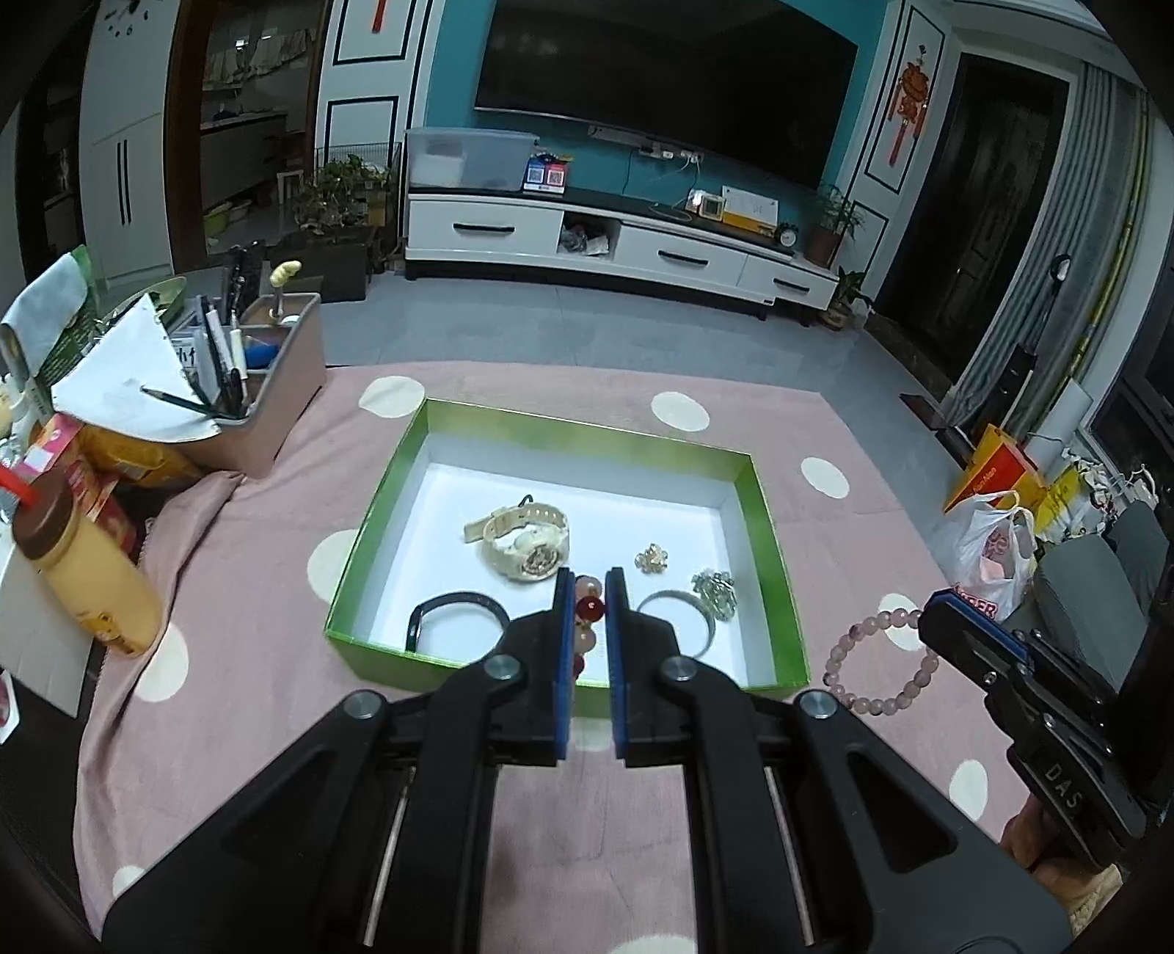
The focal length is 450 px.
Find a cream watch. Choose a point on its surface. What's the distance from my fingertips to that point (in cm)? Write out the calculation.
Where the fingertips would meet: pixel (586, 582), depth ≈ 13.1 cm
Cream watch: pixel (536, 555), depth ≈ 30.9 cm
Ahead = object depth - fingertip depth = 30.9 - 13.1 = 17.8 cm
Right of the fingertips ≈ -3.5 cm
Down from the fingertips ≈ 2.8 cm
Straight-line distance = √(ahead² + right² + down²) = √(17.8² + (-3.5)² + 2.8²) = 18.4 cm
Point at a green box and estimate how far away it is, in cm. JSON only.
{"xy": [601, 468], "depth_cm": 38.0}
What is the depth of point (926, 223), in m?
1.898
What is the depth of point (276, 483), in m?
0.328
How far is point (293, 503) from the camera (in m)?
0.319
